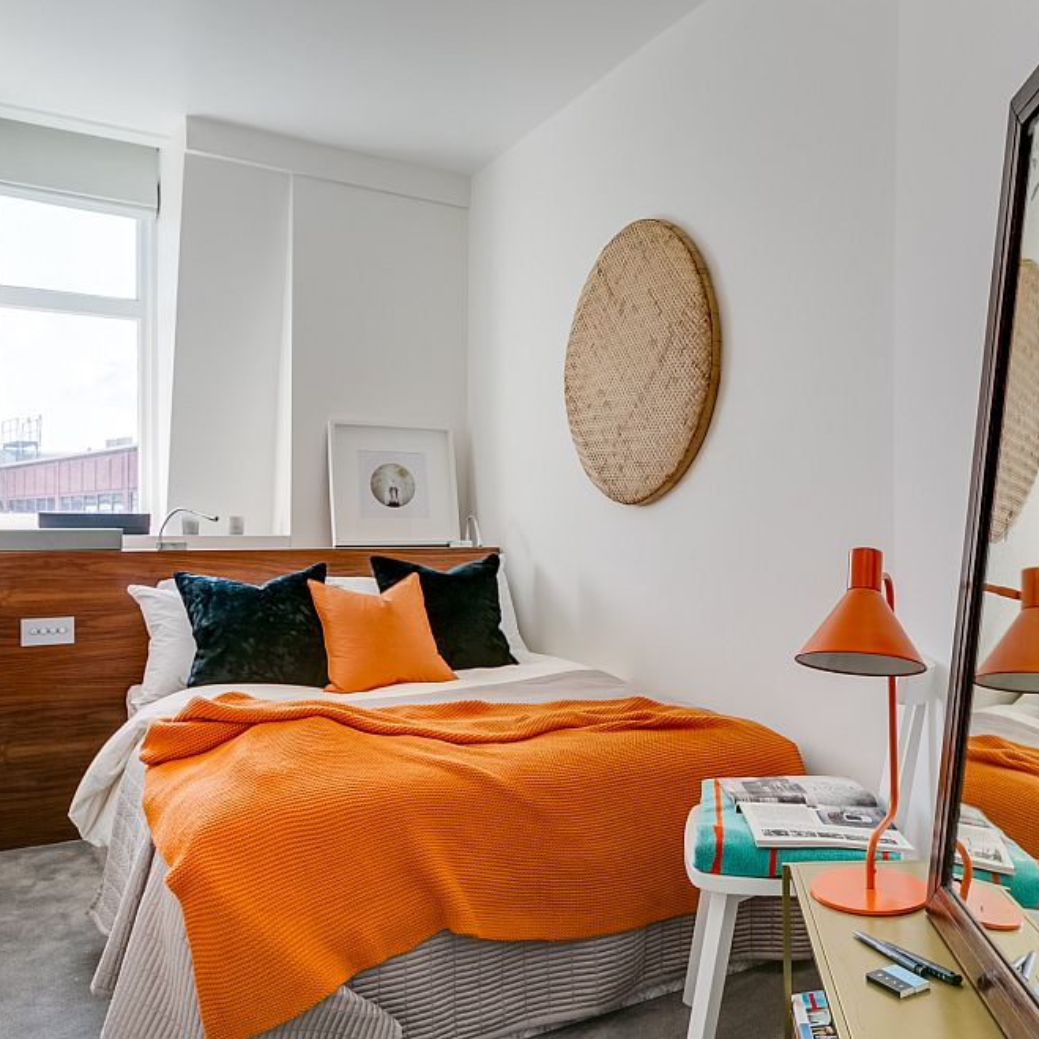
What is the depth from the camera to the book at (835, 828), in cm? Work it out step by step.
Opposite edges: (746, 824), (902, 832)
True size across the line of sight ~ 27.4 cm
Apparent size = sqrt((902 - 746)**2 + (832 - 824)**2) = 156 px
Focal length ~ 1040 px
Depth = focal length * true size / apparent size = 1040 * 27.4 / 156 = 182.7 cm
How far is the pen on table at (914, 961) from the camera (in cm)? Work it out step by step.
Opposite edges: (852, 935), (961, 984)
True size across the line of sight ~ 14.3 cm
Apparent size = sqrt((961 - 852)**2 + (984 - 935)**2) = 120 px
Depth = focal length * true size / apparent size = 1040 * 14.3 / 120 = 123.9 cm
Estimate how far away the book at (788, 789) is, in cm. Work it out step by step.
Opposite edges: (719, 788), (872, 793)
True size across the line of sight ~ 30.8 cm
Apparent size = sqrt((872 - 719)**2 + (793 - 788)**2) = 153 px
Depth = focal length * true size / apparent size = 1040 * 30.8 / 153 = 209.4 cm
